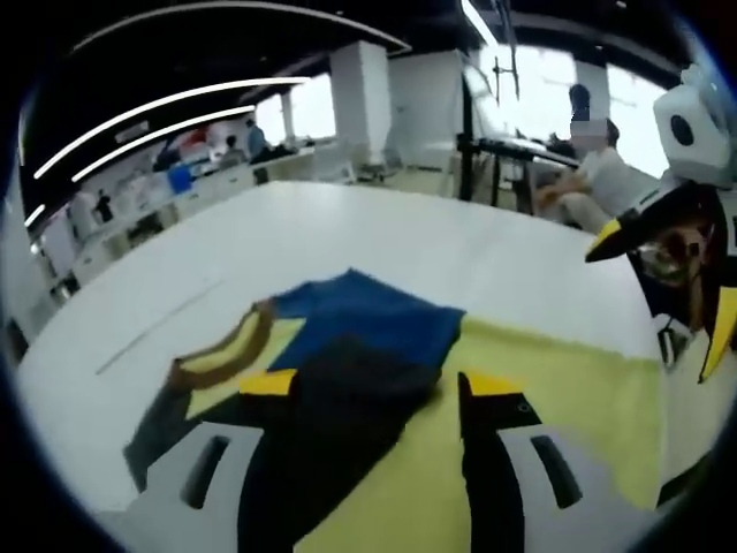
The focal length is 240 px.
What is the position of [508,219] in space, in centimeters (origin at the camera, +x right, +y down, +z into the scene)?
(25.0, -9.9, 41.5)

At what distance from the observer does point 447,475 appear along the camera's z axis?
0.104 m

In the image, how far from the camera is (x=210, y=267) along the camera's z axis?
1.126 ft

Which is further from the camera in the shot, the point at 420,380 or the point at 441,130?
the point at 441,130

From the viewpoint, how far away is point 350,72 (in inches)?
129.02

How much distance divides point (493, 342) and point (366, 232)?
272 mm

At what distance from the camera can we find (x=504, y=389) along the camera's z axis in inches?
3.42

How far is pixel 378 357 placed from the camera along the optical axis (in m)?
0.181

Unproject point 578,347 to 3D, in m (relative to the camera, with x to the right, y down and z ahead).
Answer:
(0.188, 0.071, 0.163)

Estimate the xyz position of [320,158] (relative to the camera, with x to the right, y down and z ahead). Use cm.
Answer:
(-56.3, -111.4, 220.2)

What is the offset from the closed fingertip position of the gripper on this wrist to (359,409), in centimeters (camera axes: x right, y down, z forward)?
(-0.9, 4.2, 2.0)

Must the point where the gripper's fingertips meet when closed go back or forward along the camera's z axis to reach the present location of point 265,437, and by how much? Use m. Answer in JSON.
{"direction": "back", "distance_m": 0.065}

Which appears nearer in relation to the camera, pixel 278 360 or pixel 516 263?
pixel 278 360

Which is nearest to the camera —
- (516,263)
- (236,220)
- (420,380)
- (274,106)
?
(420,380)

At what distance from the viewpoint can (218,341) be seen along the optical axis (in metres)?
0.209

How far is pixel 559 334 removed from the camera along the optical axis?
18.2 centimetres

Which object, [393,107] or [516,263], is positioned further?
[393,107]

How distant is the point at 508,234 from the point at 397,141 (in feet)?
14.086

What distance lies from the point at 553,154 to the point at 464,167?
32.9cm

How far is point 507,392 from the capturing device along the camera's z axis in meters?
0.085

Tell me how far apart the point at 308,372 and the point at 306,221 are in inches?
14.01

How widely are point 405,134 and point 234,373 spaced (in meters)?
4.582

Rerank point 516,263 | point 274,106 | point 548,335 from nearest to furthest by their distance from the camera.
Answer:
point 548,335
point 516,263
point 274,106

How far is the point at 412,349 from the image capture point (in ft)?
0.616

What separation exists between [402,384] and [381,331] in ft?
0.199

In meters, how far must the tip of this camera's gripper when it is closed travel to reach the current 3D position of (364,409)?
0.046

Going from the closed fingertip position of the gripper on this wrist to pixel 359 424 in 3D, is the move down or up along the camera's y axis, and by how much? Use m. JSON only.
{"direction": "down", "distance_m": 0.048}
